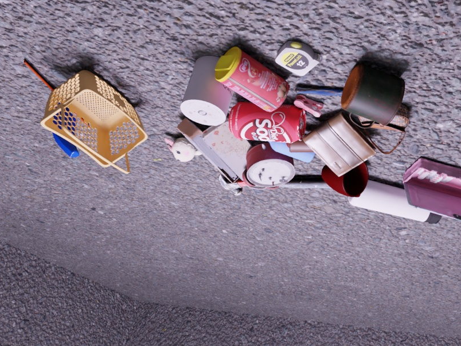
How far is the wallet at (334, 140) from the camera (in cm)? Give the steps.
Edges: (322, 124), (355, 167)
Physical size ≈ 10.9 cm
Size in pixels = √((355 − 322)² + (167 − 124)²) = 54 px
Focal length ≈ 530 px
Depth = focal length × physical size / size in pixels = 530 × 10.9 / 54 = 107.0 cm
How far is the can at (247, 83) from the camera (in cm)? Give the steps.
Edges: (219, 58), (283, 101)
Physical size ≈ 13.6 cm
Size in pixels = √((283 − 219)² + (101 − 58)²) = 77 px
Depth = focal length × physical size / size in pixels = 530 × 13.6 / 77 = 93.6 cm
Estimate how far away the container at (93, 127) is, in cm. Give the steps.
Edges: (53, 89), (138, 145)
Physical size ≈ 20.7 cm
Size in pixels = √((138 − 53)² + (145 − 89)²) = 102 px
Depth = focal length × physical size / size in pixels = 530 × 20.7 / 102 = 107.6 cm
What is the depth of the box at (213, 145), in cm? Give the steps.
Edges: (181, 121), (242, 178)
Physical size ≈ 19.2 cm
Size in pixels = √((242 − 181)² + (178 − 121)²) = 83 px
Depth = focal length × physical size / size in pixels = 530 × 19.2 / 83 = 122.6 cm
